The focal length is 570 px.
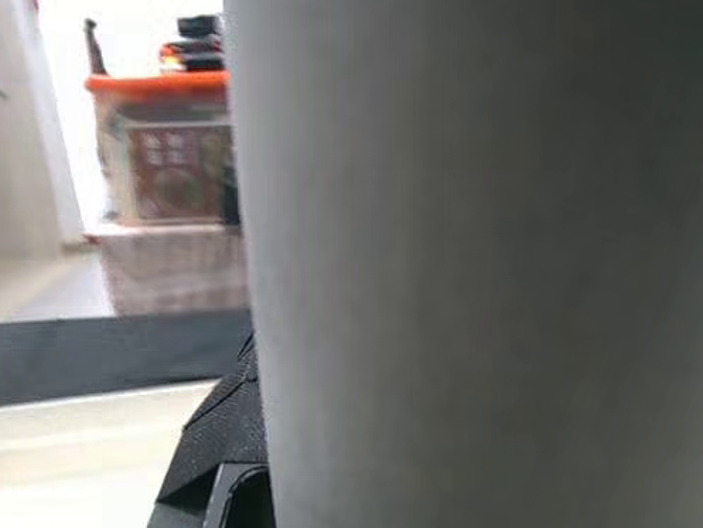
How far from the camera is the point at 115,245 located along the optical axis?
98.2 centimetres

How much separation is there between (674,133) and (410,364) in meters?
0.025

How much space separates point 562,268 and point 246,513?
4.7 cm

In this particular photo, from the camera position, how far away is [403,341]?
0.045 meters

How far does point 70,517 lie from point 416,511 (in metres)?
0.364

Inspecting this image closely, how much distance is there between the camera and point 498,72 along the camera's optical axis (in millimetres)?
35

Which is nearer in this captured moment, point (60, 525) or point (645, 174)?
point (645, 174)

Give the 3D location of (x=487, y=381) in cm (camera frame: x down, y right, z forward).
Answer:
(0.9, 1.1, 4.5)

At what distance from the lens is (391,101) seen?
0.038 m

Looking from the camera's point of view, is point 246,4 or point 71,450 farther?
point 71,450

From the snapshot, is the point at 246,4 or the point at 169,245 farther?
the point at 169,245

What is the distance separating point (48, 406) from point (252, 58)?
42.7cm

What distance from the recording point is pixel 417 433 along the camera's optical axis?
0.048m

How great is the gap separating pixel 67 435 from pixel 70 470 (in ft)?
0.075

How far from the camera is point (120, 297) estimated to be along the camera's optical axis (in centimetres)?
100.5

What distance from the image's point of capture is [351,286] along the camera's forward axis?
0.046m

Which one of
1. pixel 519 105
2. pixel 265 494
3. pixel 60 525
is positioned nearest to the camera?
pixel 519 105

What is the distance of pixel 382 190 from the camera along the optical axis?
4.1cm

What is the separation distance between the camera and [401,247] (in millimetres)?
42

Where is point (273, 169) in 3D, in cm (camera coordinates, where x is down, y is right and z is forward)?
(-0.8, -0.6, 4.7)

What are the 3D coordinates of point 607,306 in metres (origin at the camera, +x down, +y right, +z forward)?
(0.003, 0.018, 0.040)

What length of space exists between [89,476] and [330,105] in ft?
1.338

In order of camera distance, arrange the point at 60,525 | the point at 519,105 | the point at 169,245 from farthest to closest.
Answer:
the point at 169,245
the point at 60,525
the point at 519,105
